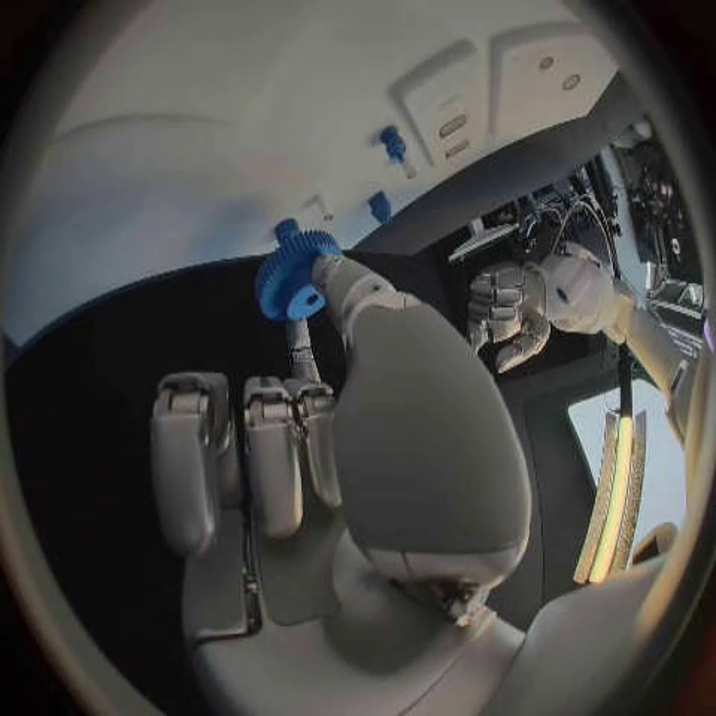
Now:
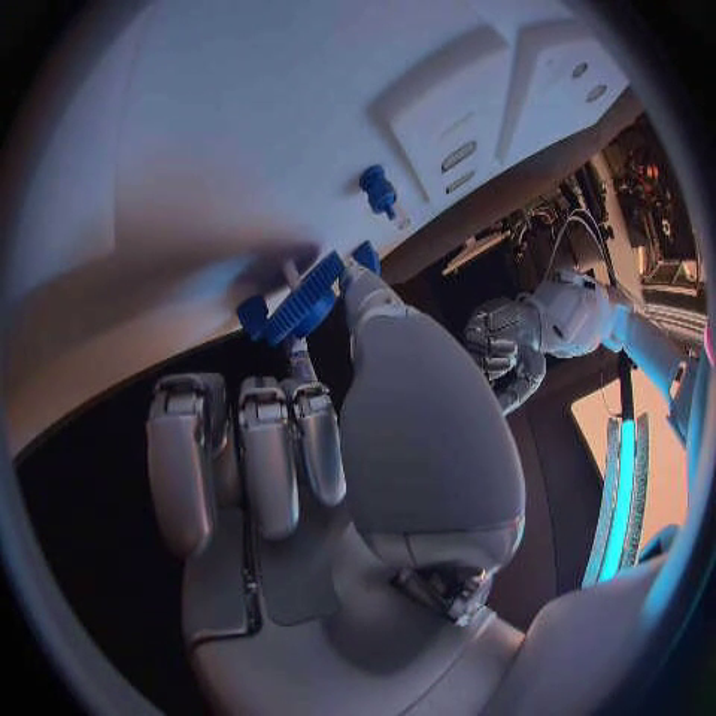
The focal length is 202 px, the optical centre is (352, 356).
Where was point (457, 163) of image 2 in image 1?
[452, 131]
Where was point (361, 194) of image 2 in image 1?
[380, 146]
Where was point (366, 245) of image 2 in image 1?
[381, 194]
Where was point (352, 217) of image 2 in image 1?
[372, 164]
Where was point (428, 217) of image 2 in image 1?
[433, 181]
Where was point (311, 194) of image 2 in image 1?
[347, 139]
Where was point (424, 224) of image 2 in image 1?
[430, 188]
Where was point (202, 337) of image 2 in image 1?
[241, 249]
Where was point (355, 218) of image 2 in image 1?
[374, 165]
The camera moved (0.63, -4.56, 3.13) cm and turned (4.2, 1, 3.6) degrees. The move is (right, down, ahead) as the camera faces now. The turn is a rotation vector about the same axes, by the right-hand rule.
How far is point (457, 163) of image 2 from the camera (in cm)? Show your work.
Same point in image 1: (452, 131)
Lens distortion: too large to triangulate
Depth by eye ≈ 8.7 cm
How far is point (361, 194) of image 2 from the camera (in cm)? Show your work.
Same point in image 1: (380, 146)
Lens distortion: too large to triangulate
Depth by eye ≈ 9.5 cm
